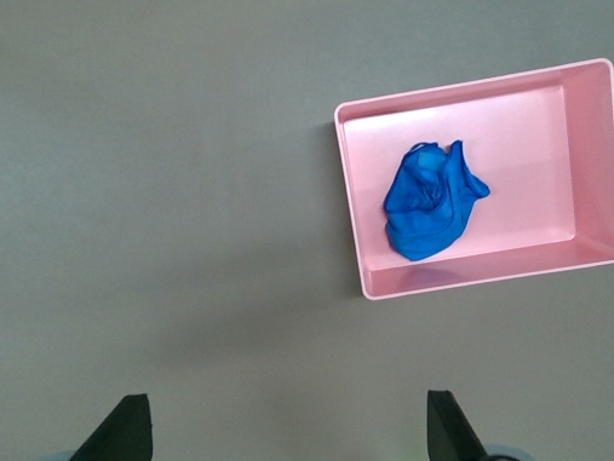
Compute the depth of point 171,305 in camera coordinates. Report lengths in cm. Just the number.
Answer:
70.6
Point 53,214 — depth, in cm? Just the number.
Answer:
69.5
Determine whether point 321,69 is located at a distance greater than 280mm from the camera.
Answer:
yes
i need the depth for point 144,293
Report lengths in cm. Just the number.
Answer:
70.5
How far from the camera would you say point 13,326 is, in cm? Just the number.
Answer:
72.9
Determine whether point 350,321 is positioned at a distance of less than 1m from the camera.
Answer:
yes
